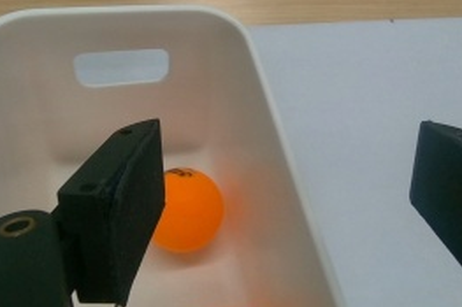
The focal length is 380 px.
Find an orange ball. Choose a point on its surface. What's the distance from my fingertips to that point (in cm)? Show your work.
Where the fingertips would meet: pixel (283, 147), depth ≈ 11.2 cm
Orange ball: pixel (188, 223), depth ≈ 17.8 cm
Forward = object depth - fingertip depth = 17.8 - 11.2 = 6.6 cm
Right of the fingertips ≈ -3.8 cm
Down from the fingertips ≈ 3.7 cm
Straight-line distance = sqrt(forward^2 + right^2 + down^2) = sqrt(6.6^2 + (-3.8)^2 + 3.7^2) = 8.5 cm
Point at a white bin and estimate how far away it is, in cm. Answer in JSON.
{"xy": [39, 121], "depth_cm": 17.9}
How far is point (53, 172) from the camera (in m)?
0.203
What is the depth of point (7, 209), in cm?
13.5
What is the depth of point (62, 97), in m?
0.176
